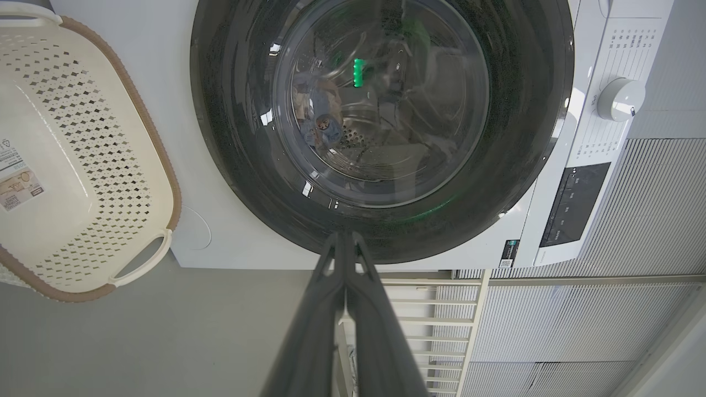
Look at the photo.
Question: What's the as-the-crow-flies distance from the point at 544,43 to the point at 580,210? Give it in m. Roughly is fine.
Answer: 0.26 m

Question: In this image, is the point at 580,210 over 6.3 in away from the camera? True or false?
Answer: true

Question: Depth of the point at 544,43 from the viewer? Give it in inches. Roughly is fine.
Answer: 10 in

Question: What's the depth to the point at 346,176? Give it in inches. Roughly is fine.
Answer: 17 in

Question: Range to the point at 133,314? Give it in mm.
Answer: 462 mm

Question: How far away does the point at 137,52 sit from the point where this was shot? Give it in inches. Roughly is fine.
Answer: 14 in

